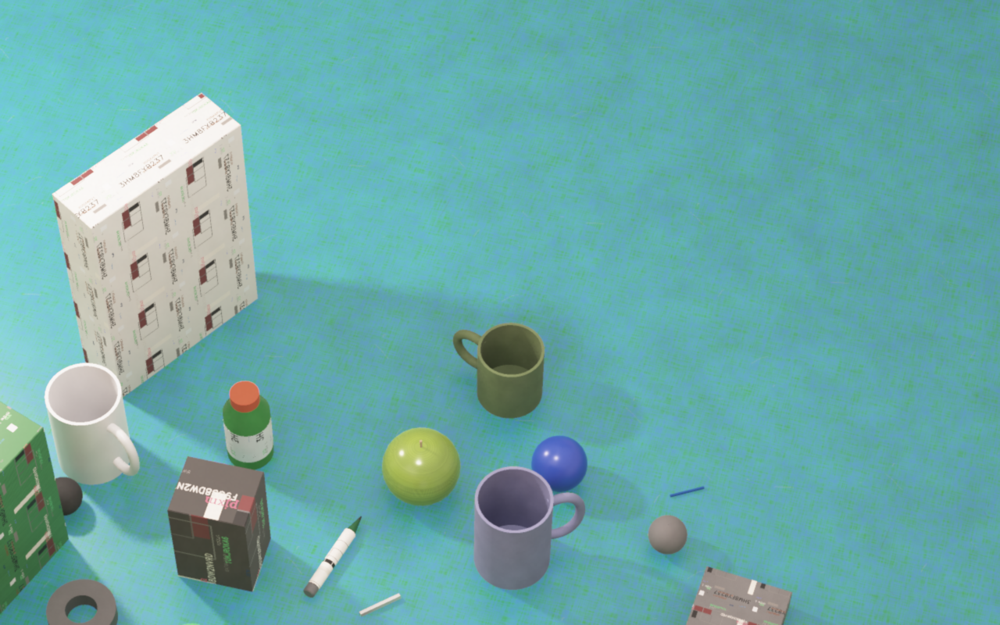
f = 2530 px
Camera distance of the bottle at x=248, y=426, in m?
2.58 m.
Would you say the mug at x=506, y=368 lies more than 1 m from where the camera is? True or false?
True.
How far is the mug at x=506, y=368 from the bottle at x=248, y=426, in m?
0.30 m.
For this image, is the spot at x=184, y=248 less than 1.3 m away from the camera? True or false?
False.
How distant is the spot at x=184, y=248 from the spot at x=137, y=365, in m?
0.15 m.
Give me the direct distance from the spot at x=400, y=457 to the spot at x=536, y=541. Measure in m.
0.17 m.
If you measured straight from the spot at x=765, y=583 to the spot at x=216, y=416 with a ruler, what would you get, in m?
0.60 m.
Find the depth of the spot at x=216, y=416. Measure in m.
2.68 m.
